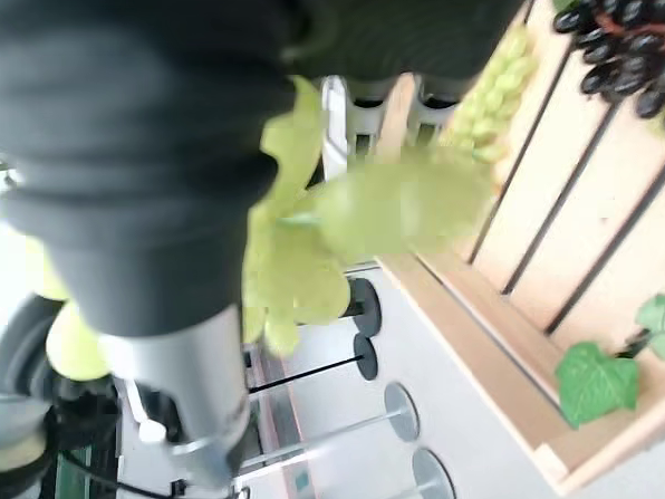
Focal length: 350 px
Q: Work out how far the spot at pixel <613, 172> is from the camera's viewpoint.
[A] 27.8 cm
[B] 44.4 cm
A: A
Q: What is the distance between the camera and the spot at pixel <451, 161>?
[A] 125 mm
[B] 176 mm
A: A
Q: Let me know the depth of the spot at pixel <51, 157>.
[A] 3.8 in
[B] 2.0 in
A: B
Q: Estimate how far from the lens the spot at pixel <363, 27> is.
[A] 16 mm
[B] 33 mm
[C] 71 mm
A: C
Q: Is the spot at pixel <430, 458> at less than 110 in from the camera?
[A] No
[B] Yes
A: B
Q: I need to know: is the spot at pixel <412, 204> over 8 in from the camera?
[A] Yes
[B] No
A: B
